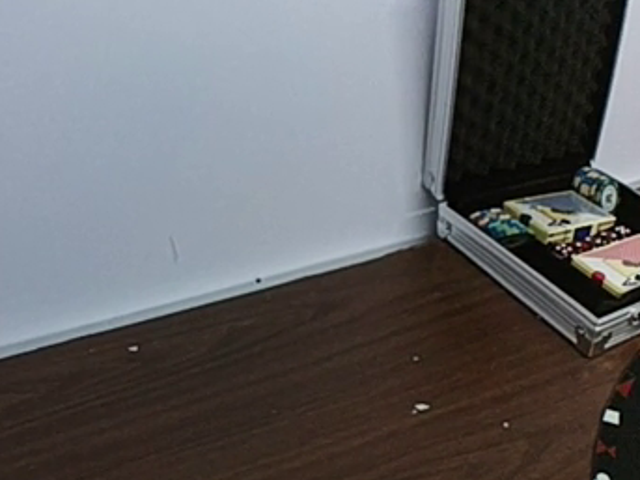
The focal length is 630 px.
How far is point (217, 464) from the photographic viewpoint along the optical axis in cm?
35.3

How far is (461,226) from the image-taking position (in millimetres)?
538

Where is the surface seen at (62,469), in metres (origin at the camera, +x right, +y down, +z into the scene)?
(-0.159, 0.140, 0.346)

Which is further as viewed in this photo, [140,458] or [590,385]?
[590,385]

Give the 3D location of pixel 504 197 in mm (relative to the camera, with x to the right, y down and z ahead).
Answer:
(175, -41, 577)

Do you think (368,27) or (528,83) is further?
(528,83)

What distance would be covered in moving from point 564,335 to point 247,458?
24.9 centimetres

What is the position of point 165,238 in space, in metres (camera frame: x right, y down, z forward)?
(-0.124, -0.002, 0.495)

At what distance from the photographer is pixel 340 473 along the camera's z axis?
343 millimetres

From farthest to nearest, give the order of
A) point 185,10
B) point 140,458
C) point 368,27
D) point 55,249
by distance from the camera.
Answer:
point 368,27
point 55,249
point 185,10
point 140,458

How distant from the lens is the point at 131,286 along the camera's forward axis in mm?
499

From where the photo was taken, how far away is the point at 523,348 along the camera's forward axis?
434mm

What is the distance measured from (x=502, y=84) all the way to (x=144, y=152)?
12.04 inches

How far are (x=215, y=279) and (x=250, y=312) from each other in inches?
2.39

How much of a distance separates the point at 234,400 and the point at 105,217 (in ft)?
0.583

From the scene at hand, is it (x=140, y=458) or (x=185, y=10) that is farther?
(x=185, y=10)

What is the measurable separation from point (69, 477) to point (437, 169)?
0.391 m

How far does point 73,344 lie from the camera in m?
0.456

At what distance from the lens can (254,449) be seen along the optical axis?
36.2 centimetres

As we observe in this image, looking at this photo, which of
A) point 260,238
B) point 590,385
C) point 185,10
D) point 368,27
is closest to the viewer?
point 590,385

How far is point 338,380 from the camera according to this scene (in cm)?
41.5

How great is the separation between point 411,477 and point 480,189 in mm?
316

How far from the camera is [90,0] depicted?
15.53 inches
